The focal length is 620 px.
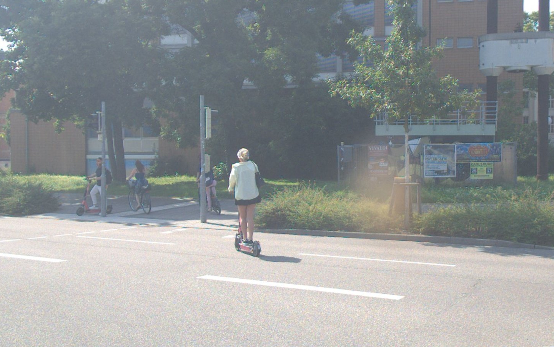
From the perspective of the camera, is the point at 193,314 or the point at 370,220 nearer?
the point at 193,314

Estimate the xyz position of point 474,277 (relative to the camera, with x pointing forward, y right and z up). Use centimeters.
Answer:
(917, 297, -148)

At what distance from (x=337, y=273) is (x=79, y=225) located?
10.9 metres

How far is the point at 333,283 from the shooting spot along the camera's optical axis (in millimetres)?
8602

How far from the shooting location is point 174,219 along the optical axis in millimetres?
19124

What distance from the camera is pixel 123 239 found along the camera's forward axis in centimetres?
1446

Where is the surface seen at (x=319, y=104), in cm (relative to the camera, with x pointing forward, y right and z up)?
(2715, 187, 289)

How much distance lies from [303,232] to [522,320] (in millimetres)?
9093

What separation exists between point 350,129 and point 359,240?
19.5 m

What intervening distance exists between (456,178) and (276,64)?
29.0ft

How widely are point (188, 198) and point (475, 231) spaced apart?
14189 mm

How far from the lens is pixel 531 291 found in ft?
26.4

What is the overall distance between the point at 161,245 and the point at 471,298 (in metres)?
7.53

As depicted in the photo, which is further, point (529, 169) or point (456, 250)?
point (529, 169)

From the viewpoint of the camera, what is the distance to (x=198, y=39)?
103 feet

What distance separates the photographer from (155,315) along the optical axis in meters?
6.70

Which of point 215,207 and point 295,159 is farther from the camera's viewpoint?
point 295,159

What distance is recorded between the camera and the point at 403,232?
1442 centimetres

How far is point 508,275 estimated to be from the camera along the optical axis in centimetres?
932

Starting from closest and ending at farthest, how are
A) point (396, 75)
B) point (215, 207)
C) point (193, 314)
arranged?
point (193, 314) → point (396, 75) → point (215, 207)

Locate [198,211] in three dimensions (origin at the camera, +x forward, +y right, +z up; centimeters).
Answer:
(2115, -263, -121)

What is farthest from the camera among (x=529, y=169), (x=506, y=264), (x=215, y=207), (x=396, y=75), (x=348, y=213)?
(x=529, y=169)

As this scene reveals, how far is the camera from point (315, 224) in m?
15.3
